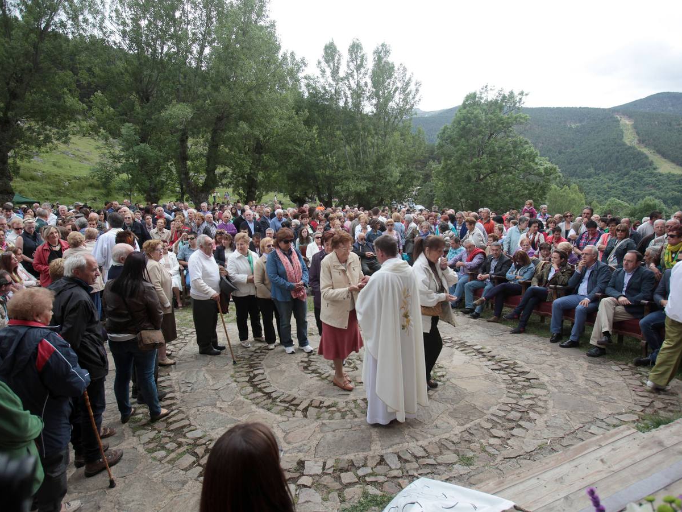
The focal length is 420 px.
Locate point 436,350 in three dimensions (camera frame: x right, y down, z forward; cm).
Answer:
(113, 112, 498)

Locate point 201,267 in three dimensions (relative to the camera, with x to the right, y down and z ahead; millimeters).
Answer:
(-2101, 165, 6441)

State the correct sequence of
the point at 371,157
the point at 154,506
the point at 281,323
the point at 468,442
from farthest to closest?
the point at 371,157
the point at 281,323
the point at 468,442
the point at 154,506

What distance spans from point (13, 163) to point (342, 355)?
23.1 metres

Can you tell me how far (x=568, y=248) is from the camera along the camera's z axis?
7.48 meters

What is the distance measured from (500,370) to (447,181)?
29.5 metres

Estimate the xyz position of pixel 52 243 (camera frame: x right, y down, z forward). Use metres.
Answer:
(-4.50, -0.20, 6.72)

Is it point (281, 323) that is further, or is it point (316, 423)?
point (281, 323)

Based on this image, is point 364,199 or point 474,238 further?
point 364,199

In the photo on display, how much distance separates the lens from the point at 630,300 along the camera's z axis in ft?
20.4

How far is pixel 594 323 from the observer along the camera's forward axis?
6681 mm

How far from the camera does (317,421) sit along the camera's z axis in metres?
4.53

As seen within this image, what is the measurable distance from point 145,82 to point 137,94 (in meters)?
0.69

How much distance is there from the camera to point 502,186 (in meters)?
31.3

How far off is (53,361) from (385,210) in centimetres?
2394

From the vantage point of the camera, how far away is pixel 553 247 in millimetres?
8391

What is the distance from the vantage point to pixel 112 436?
4.41 metres

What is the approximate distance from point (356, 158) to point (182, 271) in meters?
23.6

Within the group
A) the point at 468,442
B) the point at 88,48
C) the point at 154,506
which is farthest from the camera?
the point at 88,48

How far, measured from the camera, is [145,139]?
20140mm

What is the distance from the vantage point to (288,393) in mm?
5240

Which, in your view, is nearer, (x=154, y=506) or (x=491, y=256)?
(x=154, y=506)

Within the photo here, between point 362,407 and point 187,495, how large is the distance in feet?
6.62
